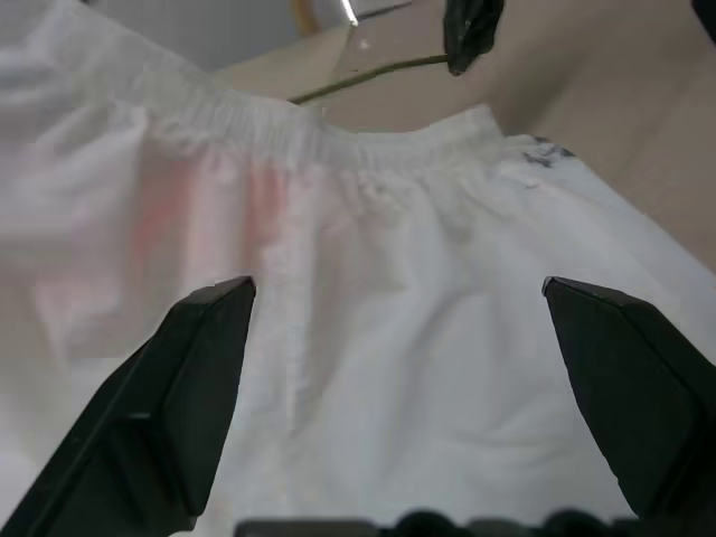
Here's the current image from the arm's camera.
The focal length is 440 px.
the point at <440, 433> further from lens than the point at <363, 45>
A. Yes B. No
Answer:
B
Work out which of the point at <599, 354> and the point at <445, 337> is closer to the camera.
A. the point at <445, 337> B. the point at <599, 354>
Answer:
B
Is distance camera to the point at <443, 483> smaller than 20 inches?
A. No B. Yes
Answer:
B
Work out how far the point at <197, 310> is from the camera's viewpoint.
A. 6.0 inches B. 3.0 inches
Answer:
B
At what distance from the camera does the point at <444, 439> appear?
A. 13.8 inches B. 7.9 inches
Answer:
B
Give me the direct distance from the point at <443, 483> to the point at <363, 45>.
A. 22.7 inches B. 10.4 inches
Answer:
A
